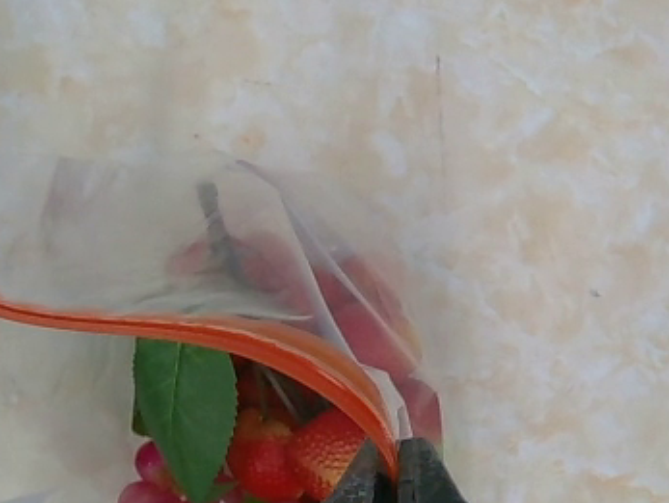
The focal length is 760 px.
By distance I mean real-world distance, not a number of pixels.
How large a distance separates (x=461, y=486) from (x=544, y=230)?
14.5cm

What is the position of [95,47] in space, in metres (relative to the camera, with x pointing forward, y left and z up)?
(0.377, 0.110, 0.093)

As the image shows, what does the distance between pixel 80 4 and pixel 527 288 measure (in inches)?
10.13

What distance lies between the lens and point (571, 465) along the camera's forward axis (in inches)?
15.06

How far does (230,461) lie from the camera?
0.28 meters

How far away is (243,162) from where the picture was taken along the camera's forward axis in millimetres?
380

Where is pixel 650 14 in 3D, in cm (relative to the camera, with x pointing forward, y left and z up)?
(44.8, -18.8, 14.1)

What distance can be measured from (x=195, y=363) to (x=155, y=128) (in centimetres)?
14.7

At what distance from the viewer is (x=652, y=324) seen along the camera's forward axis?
409 millimetres

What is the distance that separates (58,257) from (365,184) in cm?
14.8

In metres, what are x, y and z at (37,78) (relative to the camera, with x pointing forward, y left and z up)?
(0.369, 0.133, 0.077)

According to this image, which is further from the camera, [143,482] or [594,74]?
[594,74]

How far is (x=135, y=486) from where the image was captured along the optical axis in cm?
28.2

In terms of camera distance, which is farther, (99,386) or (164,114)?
(164,114)

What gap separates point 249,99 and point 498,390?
19.2 centimetres

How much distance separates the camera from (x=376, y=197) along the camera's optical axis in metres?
0.39

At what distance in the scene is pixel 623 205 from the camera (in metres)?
0.42

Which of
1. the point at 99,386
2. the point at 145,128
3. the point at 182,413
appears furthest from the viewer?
the point at 145,128

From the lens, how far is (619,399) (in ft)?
1.30

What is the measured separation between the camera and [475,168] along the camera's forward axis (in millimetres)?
404

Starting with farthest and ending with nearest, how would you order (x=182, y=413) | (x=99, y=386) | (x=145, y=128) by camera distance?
(x=145, y=128), (x=99, y=386), (x=182, y=413)

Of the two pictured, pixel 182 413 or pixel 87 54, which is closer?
pixel 182 413

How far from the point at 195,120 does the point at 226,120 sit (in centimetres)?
1.4
